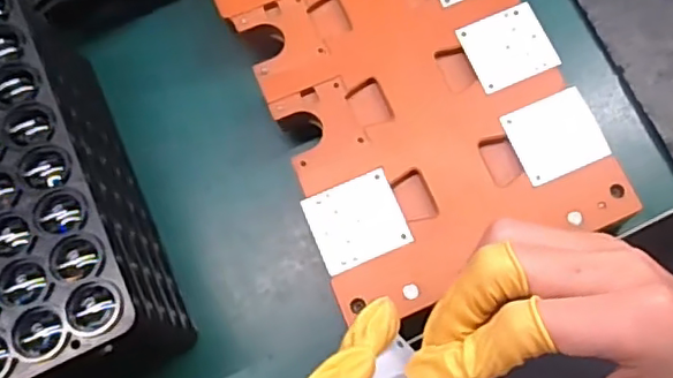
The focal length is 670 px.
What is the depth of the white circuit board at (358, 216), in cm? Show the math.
Edges: (314, 240), (399, 203)
Physical size ≈ 4.9 cm
Size in the image = √((399 - 314)² + (240 - 203)²) = 93 px
Depth = focal length × physical size / size in the image = 670 × 4.9 / 93 = 35.3 cm
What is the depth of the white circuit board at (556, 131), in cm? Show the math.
Edges: (515, 154), (596, 119)
Physical size ≈ 4.9 cm
Size in the image = √((596 - 515)² + (154 - 119)²) = 88 px
Depth = focal length × physical size / size in the image = 670 × 4.9 / 88 = 37.3 cm
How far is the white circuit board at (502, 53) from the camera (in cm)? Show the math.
Edges: (469, 64), (545, 31)
Physical size ≈ 4.7 cm
Size in the image = √((545 - 469)² + (64 - 31)²) = 83 px
Depth = focal length × physical size / size in the image = 670 × 4.7 / 83 = 37.9 cm
